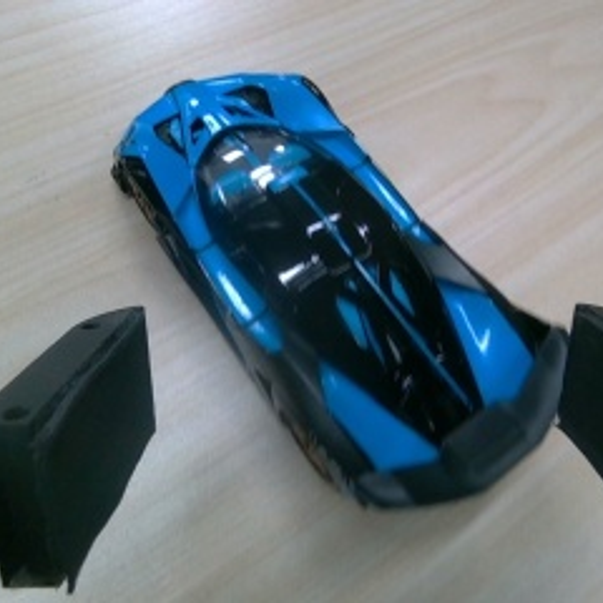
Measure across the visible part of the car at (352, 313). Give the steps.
Physical size ≈ 13.9 cm
Edges: (145, 110), (509, 467)
Size in the image = √((509 − 145)² + (467 − 110)²) = 510 px
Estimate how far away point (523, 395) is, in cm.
13.1
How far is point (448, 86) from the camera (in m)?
0.214
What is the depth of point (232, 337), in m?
0.152
